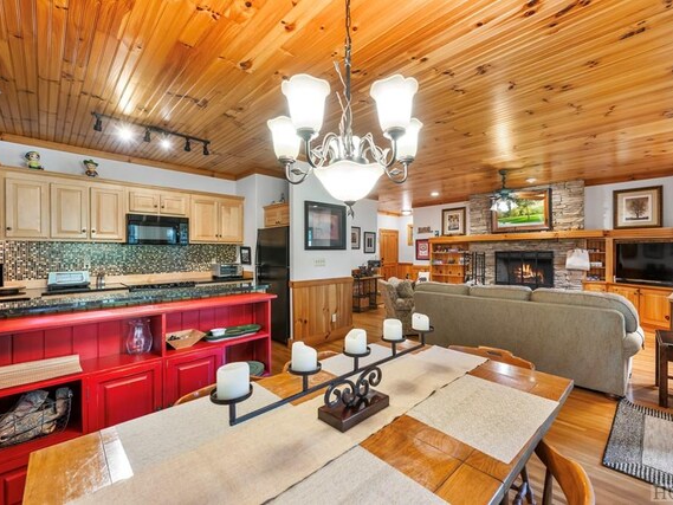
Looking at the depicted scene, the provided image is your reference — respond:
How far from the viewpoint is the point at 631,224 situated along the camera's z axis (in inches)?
204

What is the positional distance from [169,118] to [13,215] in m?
2.14

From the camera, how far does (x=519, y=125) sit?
304 centimetres

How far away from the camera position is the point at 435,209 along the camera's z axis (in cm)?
796

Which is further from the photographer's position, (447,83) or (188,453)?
(447,83)

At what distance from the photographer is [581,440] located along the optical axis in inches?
84.4

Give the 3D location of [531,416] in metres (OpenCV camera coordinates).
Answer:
(0.73, 0.61, 1.14)

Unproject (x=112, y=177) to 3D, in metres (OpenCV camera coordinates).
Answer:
(-2.91, -0.97, 4.26)

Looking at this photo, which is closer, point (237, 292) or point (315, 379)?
point (315, 379)

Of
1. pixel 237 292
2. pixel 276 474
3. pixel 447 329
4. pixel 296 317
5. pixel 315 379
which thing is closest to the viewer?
pixel 276 474

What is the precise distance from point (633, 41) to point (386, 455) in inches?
101

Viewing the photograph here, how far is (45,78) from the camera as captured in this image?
2.33 m

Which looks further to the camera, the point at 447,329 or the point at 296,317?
the point at 296,317

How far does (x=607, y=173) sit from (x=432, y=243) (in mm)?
3457

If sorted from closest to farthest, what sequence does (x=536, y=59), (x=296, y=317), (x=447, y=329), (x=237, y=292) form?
(x=536, y=59) → (x=237, y=292) → (x=447, y=329) → (x=296, y=317)

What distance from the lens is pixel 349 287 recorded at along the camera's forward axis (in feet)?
16.2

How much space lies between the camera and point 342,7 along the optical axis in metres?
1.55

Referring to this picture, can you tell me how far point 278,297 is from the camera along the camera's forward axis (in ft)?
14.5

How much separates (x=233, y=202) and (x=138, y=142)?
1.49 metres

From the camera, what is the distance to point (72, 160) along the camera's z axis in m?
4.02

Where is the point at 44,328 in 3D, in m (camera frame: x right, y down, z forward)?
(-1.47, 0.38, 1.66)

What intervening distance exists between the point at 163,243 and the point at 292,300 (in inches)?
74.4

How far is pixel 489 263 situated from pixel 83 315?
22.0 feet
